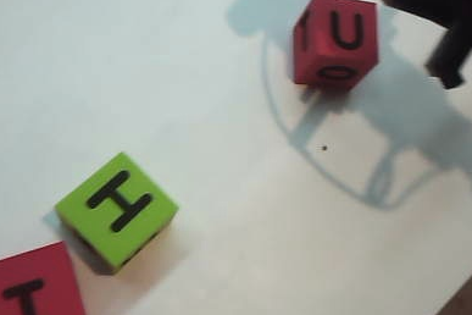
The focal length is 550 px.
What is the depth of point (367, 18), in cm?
41.9
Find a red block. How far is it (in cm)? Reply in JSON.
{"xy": [27, 293], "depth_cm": 30.6}
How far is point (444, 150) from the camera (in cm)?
46.9
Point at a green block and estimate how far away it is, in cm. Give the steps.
Position in the image: (118, 208)
Opposite edges: (84, 239), (150, 179)
Apparent span = √((150 - 84)² + (239 - 179)²) = 89 px
Actual span ≈ 5.2 cm
Depth = focal length × actual span / apparent span = 550 × 5.2 / 89 = 32.1 cm
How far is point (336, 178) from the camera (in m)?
0.433
